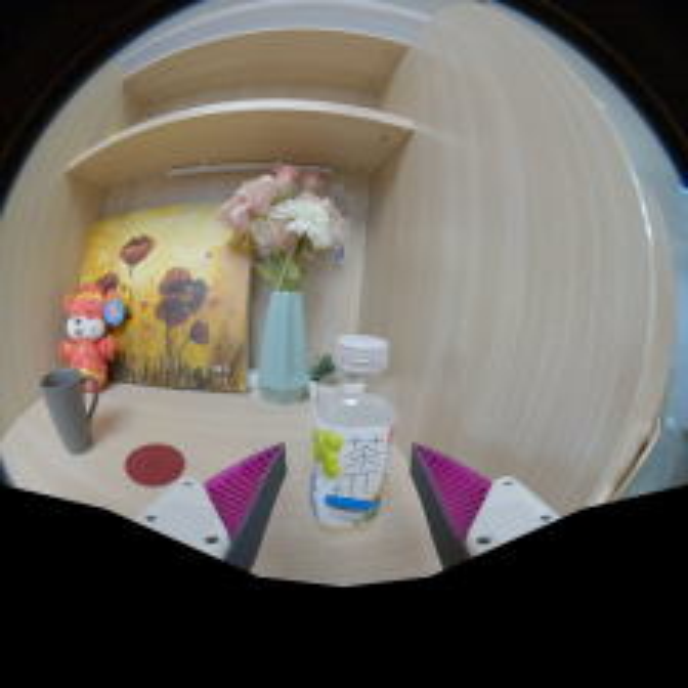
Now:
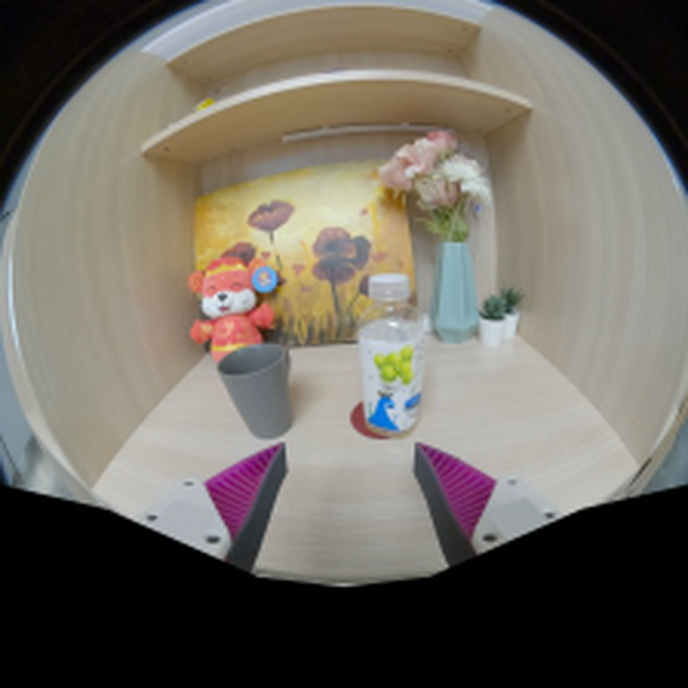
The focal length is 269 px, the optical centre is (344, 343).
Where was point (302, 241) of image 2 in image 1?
[152, 278]
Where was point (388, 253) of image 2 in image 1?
[222, 299]
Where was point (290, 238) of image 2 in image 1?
[144, 274]
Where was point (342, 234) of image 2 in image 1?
[185, 276]
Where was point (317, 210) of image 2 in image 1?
[171, 249]
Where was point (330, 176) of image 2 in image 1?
[191, 215]
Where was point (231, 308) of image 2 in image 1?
[83, 333]
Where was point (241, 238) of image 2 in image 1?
[111, 267]
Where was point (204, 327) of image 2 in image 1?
[66, 346]
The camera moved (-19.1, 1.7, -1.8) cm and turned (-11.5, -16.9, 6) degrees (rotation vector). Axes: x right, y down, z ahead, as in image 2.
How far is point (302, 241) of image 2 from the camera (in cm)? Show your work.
In image 1: (152, 278)
Lens distortion: too large to triangulate
Depth by eye ≈ 53.2 cm
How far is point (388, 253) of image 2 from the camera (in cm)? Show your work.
In image 1: (222, 299)
Lens distortion: too large to triangulate
Depth by eye ≈ 52.3 cm
